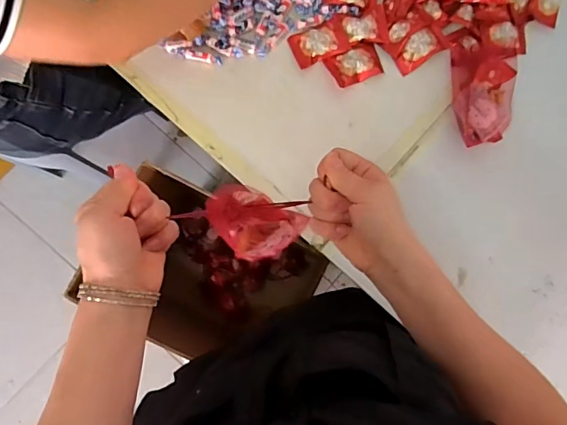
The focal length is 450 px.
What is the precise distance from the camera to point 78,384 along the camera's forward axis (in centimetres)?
34.0

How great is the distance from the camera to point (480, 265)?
601mm

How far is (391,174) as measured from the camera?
2.038 feet

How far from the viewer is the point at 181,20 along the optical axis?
0.565 m

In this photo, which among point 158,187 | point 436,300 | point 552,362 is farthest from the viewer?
point 158,187

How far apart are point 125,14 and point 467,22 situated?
453 millimetres

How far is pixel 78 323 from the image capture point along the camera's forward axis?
350 mm

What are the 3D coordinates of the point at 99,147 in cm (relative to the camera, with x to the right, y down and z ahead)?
(-52.1, -18.8, 137.7)

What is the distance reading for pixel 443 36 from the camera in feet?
2.077

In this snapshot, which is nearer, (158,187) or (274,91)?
(274,91)

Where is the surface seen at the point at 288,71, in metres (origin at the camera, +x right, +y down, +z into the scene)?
(0.009, -0.199, 0.640)

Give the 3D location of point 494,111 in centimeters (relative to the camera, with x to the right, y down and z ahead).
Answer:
(28.5, -13.7, 57.3)

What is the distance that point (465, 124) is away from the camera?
0.591 metres

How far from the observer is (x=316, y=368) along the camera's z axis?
43.7cm

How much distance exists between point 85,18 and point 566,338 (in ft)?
2.438

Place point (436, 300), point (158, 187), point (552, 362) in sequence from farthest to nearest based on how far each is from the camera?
point (158, 187) → point (552, 362) → point (436, 300)

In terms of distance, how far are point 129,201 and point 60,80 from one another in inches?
21.84

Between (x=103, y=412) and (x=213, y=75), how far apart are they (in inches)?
18.00

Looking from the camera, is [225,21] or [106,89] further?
[106,89]

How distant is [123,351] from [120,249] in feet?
0.254

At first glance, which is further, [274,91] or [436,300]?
[274,91]

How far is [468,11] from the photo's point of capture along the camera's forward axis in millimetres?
614

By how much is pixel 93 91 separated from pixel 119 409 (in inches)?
25.70
